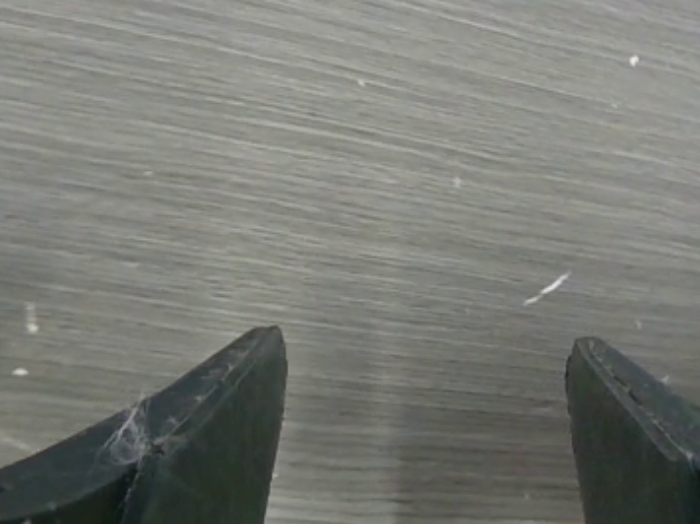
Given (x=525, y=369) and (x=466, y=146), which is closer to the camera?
(x=525, y=369)

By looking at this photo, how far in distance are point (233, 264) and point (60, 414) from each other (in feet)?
0.243

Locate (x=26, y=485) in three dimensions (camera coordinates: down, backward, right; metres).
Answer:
(0.022, -0.081, -0.032)

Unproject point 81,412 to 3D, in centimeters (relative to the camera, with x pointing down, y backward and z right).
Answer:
(4.8, -25.8, -8.5)

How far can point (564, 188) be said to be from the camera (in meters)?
0.317

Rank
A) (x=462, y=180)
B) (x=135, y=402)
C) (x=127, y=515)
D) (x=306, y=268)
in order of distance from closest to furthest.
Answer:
(x=127, y=515), (x=135, y=402), (x=306, y=268), (x=462, y=180)

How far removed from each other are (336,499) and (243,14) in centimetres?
18.8

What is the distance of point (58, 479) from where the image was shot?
0.082m

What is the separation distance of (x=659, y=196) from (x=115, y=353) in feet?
0.751

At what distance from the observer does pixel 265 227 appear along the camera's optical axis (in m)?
0.287

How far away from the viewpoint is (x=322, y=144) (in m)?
0.301

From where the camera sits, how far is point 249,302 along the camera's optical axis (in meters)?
0.278

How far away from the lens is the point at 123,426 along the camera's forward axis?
0.101m

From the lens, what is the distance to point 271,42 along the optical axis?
1.015 feet

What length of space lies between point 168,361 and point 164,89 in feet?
0.334

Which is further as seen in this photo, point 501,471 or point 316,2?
point 316,2

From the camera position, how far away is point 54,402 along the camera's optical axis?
25.7cm

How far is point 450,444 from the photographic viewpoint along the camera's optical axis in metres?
0.277

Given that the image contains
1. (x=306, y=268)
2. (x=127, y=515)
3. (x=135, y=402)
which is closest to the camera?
(x=127, y=515)

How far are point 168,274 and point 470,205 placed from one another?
0.386 feet

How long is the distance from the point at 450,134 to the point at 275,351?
190 mm

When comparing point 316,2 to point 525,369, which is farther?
point 316,2

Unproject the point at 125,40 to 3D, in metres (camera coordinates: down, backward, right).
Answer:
(-0.083, -0.297, -0.083)
